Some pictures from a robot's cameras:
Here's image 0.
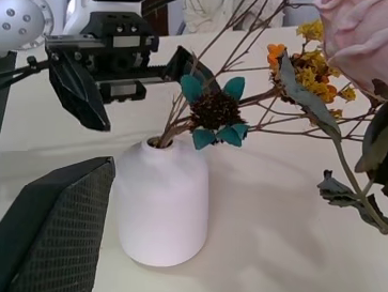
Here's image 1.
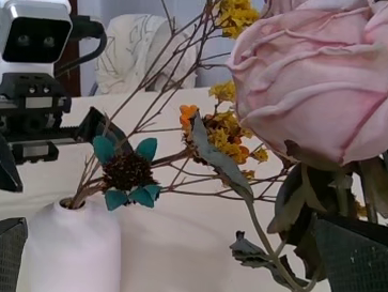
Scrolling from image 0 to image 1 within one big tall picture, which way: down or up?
up
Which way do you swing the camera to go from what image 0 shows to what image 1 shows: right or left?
right
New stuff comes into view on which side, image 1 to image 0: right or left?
left
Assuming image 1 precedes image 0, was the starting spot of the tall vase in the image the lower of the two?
yes
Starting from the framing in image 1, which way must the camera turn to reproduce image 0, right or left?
left
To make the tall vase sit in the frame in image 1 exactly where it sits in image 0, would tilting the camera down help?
yes
